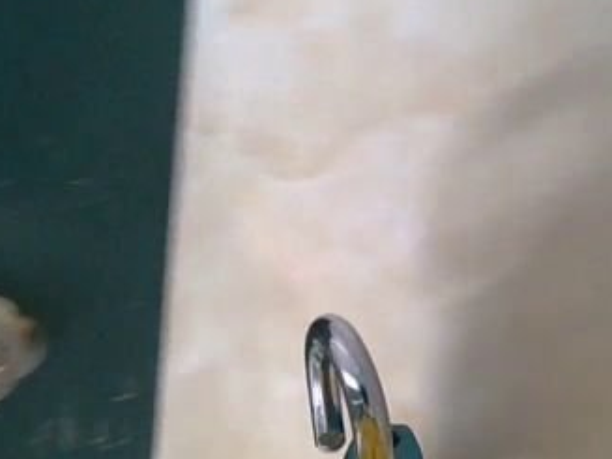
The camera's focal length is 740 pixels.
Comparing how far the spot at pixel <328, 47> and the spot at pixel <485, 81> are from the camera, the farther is the spot at pixel <328, 47>.
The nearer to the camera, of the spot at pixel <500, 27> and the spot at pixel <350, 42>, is the spot at pixel <500, 27>.
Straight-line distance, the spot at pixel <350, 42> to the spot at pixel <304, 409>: 6.8 cm.
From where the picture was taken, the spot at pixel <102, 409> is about 17.1 cm away.
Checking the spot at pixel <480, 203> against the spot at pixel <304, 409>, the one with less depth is the spot at pixel <480, 203>.
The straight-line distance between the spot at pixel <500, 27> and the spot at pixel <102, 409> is 12.2 cm.
